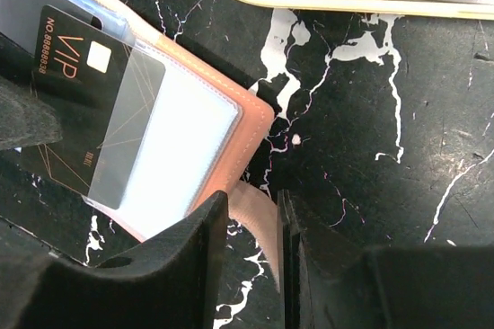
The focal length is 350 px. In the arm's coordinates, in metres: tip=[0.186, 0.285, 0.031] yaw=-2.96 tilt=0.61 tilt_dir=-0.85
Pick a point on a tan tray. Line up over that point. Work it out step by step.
Tan tray: pixel (353, 0)
Spot straight below the gripper: (265, 180)
Offset right in the image ≈ 0.038 m
Offset up in the image ≈ 0.074 m
Image right, in the arm's axes = (cos(yaw), sin(yaw)) = (cos(-2.96), sin(-2.96)) = (-0.984, -0.181)
Image up, in the arm's axes = (-sin(yaw), cos(yaw)) = (0.181, -0.984)
Move = offset right * image right + offset up * image up = 0.038 * (-0.984, -0.181) + 0.074 * (0.181, -0.984) = (-0.024, -0.080) m
New position = tip + move = (0.186, 0.285) + (-0.024, -0.080) = (0.162, 0.205) m
Distance to move = sqrt((-0.024)^2 + (-0.080)^2) = 0.084 m
Lined up to begin with (within 0.02 m)? 0.084 >= 0.02, so no
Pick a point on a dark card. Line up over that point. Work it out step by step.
Dark card: pixel (100, 82)
Spot straight below the gripper: (265, 180)
Offset right in the image ≈ -0.066 m
Offset up in the image ≈ 0.045 m
Image right, in the arm's axes = (cos(yaw), sin(yaw)) = (cos(-2.96), sin(-2.96)) = (-0.984, -0.181)
Image up, in the arm's axes = (-sin(yaw), cos(yaw)) = (0.181, -0.984)
Move = offset right * image right + offset up * image up = -0.066 * (-0.984, -0.181) + 0.045 * (0.181, -0.984) = (0.073, -0.032) m
New position = tip + move = (0.186, 0.285) + (0.073, -0.032) = (0.259, 0.253) m
Distance to move = sqrt(0.073^2 + (-0.032)^2) = 0.080 m
Lined up to begin with (within 0.02 m)? 0.080 >= 0.02, so no
